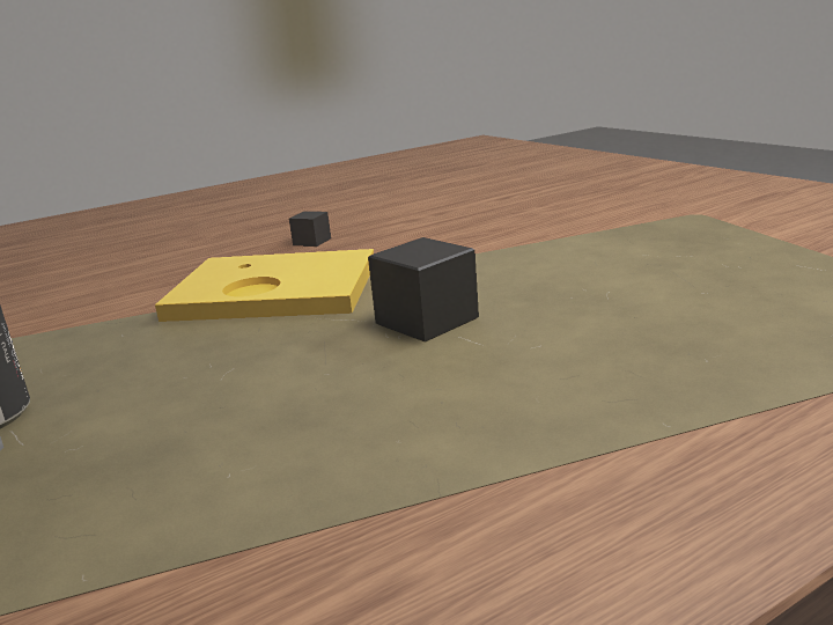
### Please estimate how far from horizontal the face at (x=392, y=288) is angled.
90°.

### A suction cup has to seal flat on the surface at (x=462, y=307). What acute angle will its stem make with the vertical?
90°.

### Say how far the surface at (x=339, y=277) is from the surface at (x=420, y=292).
12cm.

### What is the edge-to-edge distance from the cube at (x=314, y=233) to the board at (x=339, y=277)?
6cm.

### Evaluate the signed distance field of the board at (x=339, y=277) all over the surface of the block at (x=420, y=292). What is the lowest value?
3cm.

